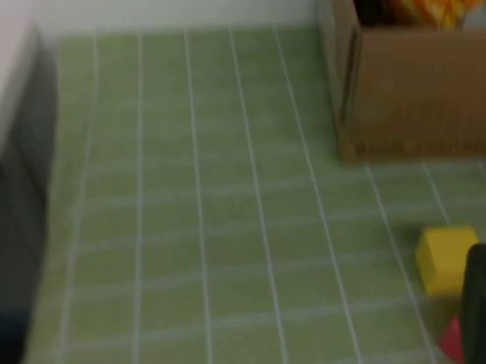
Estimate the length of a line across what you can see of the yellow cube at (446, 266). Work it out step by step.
True size: about 5.0 cm
Edge pixels: (446, 226), (446, 296)
Size in the image = 296 - 226 = 70 px
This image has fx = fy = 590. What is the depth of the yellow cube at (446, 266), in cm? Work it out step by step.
Depth = focal length * true size / size in the image = 590 * 5.0 / 70 = 42.1 cm
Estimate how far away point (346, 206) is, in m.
0.489
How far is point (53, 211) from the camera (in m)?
0.503
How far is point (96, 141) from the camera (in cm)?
54.1
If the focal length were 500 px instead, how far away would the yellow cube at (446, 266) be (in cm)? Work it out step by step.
Depth = focal length * true size / size in the image = 500 * 5.0 / 70 = 35.7 cm
